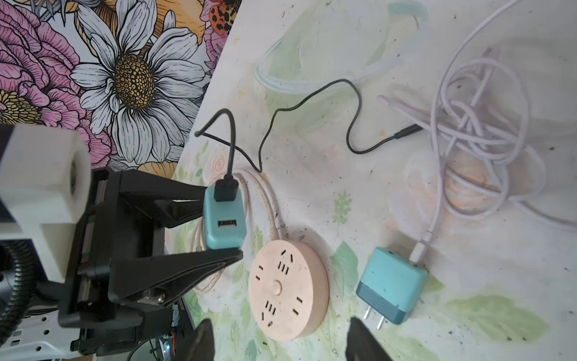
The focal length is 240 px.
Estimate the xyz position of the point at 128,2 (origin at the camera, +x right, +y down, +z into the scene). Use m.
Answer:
(-0.310, -0.320, 0.467)

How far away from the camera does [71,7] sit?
16.61 inches

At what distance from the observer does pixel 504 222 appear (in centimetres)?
18.0

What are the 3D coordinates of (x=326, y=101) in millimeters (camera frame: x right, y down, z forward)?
(49, -94, 315)

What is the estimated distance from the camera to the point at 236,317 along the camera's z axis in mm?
342

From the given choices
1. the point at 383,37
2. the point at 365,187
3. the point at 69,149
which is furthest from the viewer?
the point at 383,37

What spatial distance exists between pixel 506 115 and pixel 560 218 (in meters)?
0.077

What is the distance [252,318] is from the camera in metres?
0.321

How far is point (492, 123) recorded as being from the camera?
0.649 ft

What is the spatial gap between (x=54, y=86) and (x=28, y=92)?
0.041m

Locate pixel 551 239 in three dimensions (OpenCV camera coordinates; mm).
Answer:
(172, 36, 162)

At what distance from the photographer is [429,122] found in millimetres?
221

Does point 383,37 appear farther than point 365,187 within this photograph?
Yes

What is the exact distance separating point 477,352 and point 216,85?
56.0 centimetres

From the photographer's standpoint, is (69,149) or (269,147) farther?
(269,147)

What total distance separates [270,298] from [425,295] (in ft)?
0.513

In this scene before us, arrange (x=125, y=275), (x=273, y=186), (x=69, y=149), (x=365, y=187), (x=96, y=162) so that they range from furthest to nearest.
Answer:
(x=96, y=162) → (x=273, y=186) → (x=365, y=187) → (x=125, y=275) → (x=69, y=149)

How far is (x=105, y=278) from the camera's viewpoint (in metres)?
0.143

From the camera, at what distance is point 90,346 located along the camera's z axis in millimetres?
313

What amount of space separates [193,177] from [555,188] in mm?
524

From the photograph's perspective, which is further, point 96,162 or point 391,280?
point 96,162

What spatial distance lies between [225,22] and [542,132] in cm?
61.6

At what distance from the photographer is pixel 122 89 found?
51.2 cm
